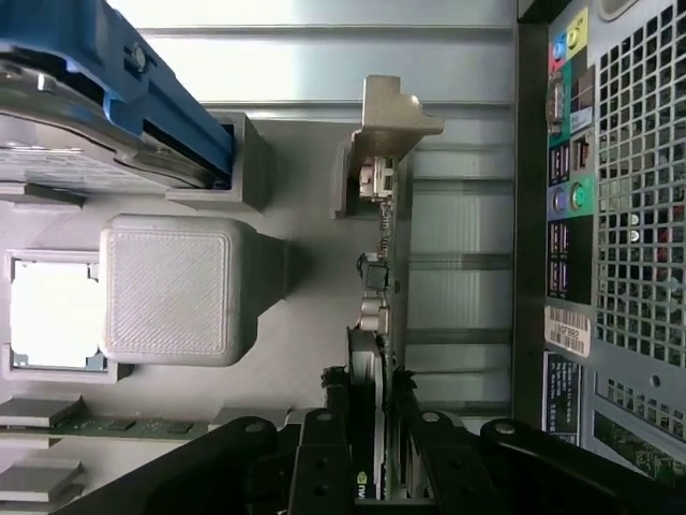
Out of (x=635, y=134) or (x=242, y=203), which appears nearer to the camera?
(x=635, y=134)

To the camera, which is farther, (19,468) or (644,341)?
(19,468)

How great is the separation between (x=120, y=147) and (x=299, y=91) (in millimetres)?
130

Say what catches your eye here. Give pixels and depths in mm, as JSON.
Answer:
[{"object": "gpu", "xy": [377, 311], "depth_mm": 155}]

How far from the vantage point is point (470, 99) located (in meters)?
0.22

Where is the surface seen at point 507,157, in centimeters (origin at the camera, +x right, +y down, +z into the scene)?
(8.7, -5.6, 22.1)

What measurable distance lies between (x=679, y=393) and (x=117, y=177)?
0.659 ft

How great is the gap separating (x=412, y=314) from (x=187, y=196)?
0.13 m

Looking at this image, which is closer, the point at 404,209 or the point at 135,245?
the point at 135,245

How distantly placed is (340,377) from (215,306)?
0.08 metres

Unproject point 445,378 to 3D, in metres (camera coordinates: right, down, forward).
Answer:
(0.055, 0.062, 0.225)

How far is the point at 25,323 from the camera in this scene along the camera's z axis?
20.5 cm

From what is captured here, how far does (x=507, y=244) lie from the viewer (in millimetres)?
223

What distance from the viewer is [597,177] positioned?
0.549 feet

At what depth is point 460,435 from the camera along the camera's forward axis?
9.7cm

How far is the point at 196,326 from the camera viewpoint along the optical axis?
0.08 meters

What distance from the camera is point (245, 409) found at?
217mm

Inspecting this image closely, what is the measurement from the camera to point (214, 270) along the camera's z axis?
0.255 feet
